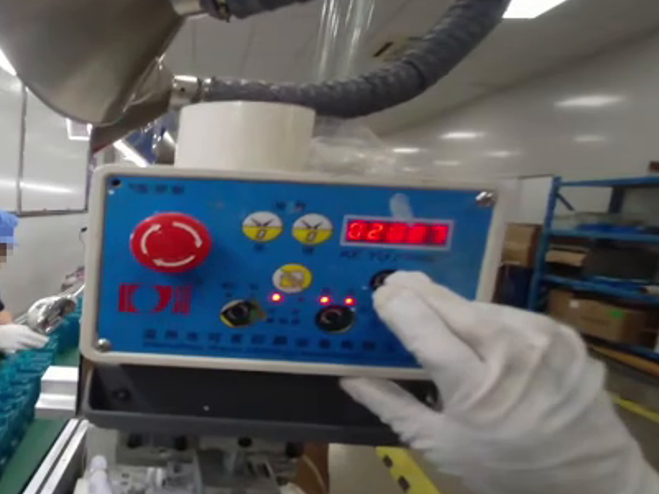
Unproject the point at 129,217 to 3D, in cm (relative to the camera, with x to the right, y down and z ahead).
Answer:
(-9.9, -2.1, 24.7)

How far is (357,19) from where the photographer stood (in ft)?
9.072

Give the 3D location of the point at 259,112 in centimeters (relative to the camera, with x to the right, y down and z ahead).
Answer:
(-4.3, -11.2, 32.6)

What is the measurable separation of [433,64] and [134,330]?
4.227ft

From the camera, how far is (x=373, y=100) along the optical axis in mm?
1256

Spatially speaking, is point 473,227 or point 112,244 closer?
point 112,244

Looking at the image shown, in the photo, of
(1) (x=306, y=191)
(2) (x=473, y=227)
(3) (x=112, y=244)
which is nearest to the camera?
(3) (x=112, y=244)

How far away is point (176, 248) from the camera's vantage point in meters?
0.233

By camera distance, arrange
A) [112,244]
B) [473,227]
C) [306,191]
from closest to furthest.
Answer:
[112,244], [306,191], [473,227]

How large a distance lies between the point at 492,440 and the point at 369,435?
92 mm

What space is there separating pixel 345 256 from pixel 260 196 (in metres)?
0.062

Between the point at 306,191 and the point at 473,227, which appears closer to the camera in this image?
the point at 306,191

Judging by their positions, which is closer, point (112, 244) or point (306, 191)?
point (112, 244)

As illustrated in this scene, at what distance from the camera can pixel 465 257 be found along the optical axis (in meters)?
0.307

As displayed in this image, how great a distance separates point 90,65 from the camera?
2.016 feet

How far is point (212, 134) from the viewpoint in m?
0.320

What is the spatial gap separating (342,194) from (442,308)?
8.5cm

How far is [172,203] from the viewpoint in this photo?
0.831ft

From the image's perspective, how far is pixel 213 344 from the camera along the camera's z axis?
274 millimetres

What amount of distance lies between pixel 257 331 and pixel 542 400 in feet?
0.409

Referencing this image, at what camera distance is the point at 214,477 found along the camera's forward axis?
420 millimetres

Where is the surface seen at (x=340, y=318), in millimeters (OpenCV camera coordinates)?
(4, 52, 297)

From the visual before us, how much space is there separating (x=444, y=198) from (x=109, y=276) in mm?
180
